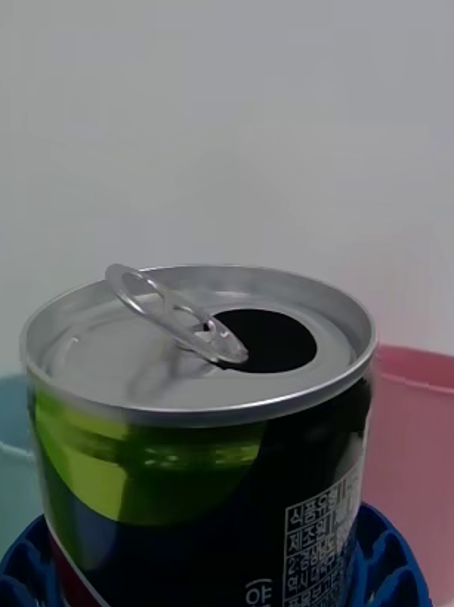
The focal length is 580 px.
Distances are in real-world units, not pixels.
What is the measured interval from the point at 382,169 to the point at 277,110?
0.15m

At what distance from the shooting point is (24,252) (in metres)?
0.41

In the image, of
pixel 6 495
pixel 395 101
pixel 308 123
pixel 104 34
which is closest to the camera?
pixel 6 495

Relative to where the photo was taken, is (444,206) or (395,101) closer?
(395,101)

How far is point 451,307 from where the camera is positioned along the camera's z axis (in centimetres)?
72.6

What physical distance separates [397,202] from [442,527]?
33.1cm

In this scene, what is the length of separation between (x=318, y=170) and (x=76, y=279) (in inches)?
10.04

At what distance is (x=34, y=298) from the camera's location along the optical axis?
0.42 metres

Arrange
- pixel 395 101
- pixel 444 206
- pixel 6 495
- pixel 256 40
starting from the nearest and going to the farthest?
pixel 6 495 → pixel 256 40 → pixel 395 101 → pixel 444 206

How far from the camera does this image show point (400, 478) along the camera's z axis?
0.55 meters

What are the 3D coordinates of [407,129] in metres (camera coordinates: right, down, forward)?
(0.187, -0.180, 0.610)

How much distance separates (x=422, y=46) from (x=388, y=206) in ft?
0.53

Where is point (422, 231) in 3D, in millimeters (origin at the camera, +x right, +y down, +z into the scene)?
(220, -81, 660)

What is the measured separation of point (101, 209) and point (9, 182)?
7.0cm

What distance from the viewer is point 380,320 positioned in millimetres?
656

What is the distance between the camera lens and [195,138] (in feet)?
1.55

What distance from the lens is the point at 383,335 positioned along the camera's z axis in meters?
0.67

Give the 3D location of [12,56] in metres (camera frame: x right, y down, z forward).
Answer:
(-0.142, -0.163, 0.384)

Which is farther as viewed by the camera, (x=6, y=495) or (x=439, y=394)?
(x=439, y=394)

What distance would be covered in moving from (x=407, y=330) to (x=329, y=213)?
7.83 inches

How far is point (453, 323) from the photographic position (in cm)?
73.6

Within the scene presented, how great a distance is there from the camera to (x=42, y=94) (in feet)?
1.31

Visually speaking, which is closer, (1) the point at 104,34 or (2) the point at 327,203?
(1) the point at 104,34
